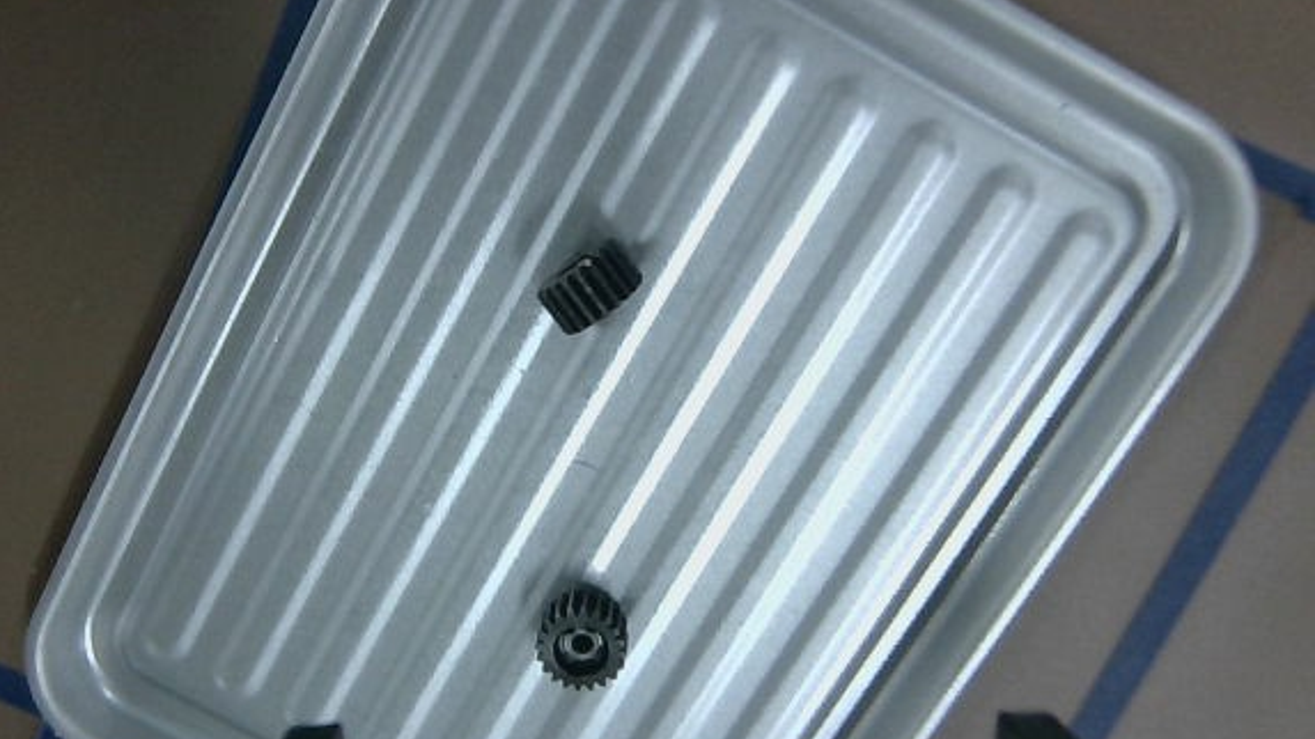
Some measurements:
**Question:** Find the depth of the small black bearing gear at pixel column 584, row 625.
Options: 13.8 centimetres | 24.7 centimetres | 44.0 centimetres
**Answer:** 24.7 centimetres

**Question:** What's the depth to the ribbed silvery tray?
Options: 23.2 centimetres | 46.0 centimetres
**Answer:** 23.2 centimetres

**Question:** Please work out how wide the small black bearing gear at pixel column 584, row 625 is.
Options: 7.2 centimetres | 4.7 centimetres | 2.0 centimetres | 3.1 centimetres
**Answer:** 2.0 centimetres

